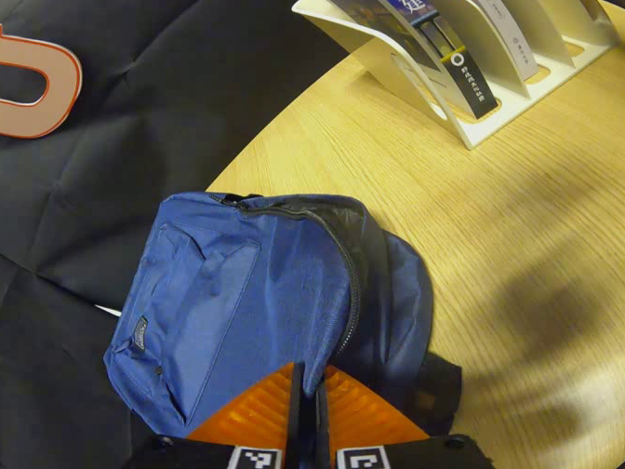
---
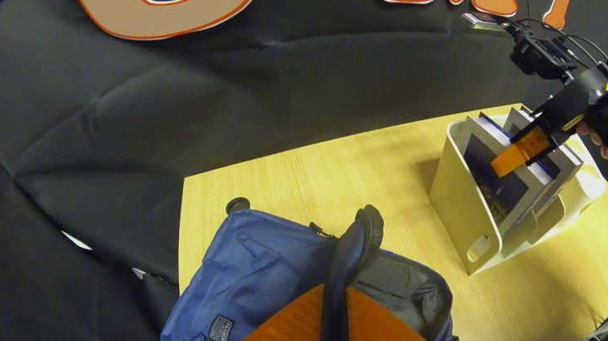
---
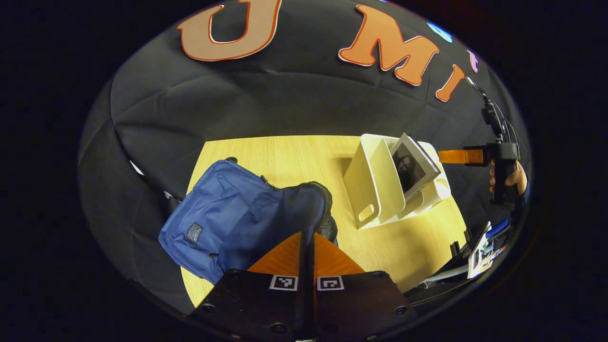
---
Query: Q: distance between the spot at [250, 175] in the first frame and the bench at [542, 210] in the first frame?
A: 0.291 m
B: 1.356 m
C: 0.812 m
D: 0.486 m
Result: D: 0.486 m
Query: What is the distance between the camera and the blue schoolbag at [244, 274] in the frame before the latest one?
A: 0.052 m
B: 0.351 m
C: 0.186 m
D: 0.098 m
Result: B: 0.351 m
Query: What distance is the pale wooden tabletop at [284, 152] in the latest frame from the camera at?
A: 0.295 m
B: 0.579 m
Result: B: 0.579 m
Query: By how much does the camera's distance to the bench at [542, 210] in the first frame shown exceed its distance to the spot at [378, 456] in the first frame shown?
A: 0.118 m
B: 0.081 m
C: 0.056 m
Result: A: 0.118 m
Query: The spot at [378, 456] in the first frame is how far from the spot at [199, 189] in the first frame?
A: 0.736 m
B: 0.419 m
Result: A: 0.736 m
